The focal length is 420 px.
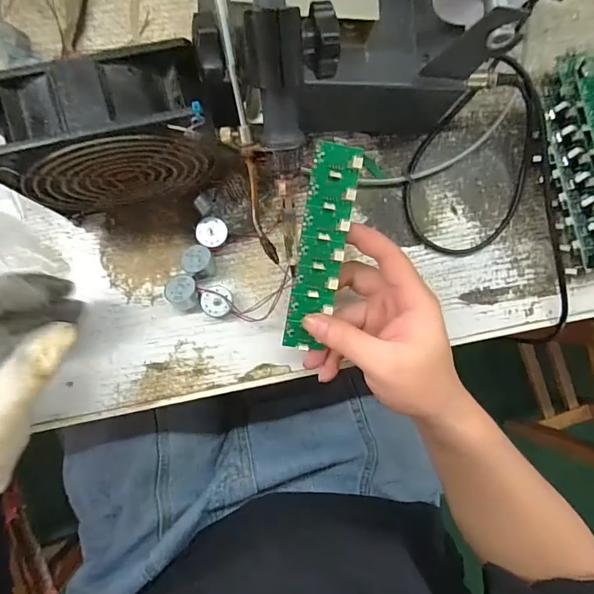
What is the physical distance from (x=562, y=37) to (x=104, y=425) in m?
0.537

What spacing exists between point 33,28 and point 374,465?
0.476 m

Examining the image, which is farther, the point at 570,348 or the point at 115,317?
the point at 570,348

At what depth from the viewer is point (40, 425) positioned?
29.4 centimetres

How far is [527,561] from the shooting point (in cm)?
33.5

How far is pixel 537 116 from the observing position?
32.8cm

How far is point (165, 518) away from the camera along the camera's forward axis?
1.265 ft

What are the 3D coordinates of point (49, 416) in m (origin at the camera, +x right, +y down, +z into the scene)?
(-0.180, 0.087, 0.302)

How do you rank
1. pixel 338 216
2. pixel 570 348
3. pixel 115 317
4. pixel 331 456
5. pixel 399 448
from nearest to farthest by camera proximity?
pixel 338 216, pixel 115 317, pixel 331 456, pixel 399 448, pixel 570 348

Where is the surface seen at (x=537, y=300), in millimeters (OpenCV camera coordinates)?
(206, 4, 357)

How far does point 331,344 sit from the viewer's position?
10.85 inches

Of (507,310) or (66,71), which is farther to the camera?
(507,310)

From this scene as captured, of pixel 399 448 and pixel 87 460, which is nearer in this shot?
pixel 87 460

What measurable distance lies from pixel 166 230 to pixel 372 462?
0.297 m

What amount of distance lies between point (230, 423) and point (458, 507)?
0.256 metres

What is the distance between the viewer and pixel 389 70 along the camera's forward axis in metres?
0.283

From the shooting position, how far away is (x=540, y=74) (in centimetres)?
37.2

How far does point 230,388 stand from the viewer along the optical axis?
1.069 feet

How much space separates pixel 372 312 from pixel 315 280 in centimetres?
5.1

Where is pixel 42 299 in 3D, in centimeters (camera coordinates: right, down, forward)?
(-14.7, 0.2, 24.3)

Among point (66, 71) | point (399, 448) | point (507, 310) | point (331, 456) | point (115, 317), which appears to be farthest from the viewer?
point (399, 448)

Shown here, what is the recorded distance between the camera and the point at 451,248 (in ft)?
1.155

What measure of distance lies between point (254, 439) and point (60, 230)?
262 mm
